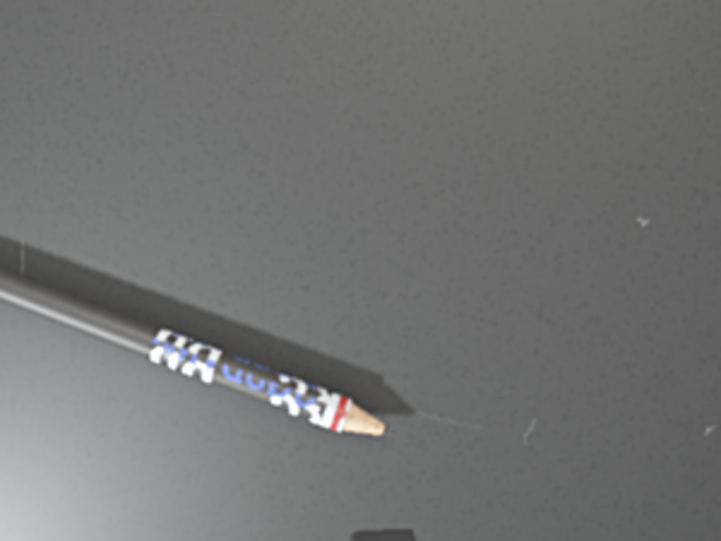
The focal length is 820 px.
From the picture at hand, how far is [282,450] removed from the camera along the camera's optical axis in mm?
190

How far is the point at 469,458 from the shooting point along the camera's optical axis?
0.186 meters

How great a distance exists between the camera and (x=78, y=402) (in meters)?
0.193

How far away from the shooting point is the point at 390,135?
0.175m

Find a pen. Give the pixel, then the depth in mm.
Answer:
[123, 330], 181 mm

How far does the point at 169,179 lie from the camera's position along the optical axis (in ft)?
0.593

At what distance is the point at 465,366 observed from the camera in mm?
183

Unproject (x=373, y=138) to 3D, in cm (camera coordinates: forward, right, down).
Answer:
(17.5, 0.3, -2.8)

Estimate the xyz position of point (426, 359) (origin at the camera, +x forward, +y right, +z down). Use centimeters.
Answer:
(18.3, 1.5, 2.0)

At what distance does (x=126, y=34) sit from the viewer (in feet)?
0.574

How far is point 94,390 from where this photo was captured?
19.2cm
